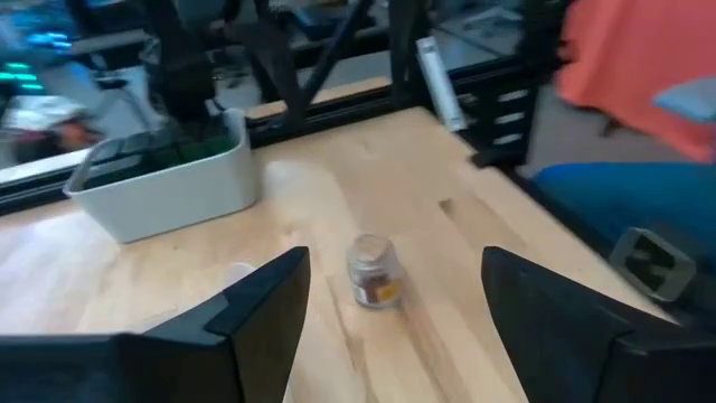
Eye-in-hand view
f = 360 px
**Would the small round spice jar @ column 374, row 264 go between two walls 6 centimeters apart? (Y/N)**
Y

**From end to end, how long is the small round spice jar @ column 374, row 264?**
approximately 6 centimeters

**Estimate depth: the small round spice jar @ column 374, row 264.**
approximately 28 centimeters

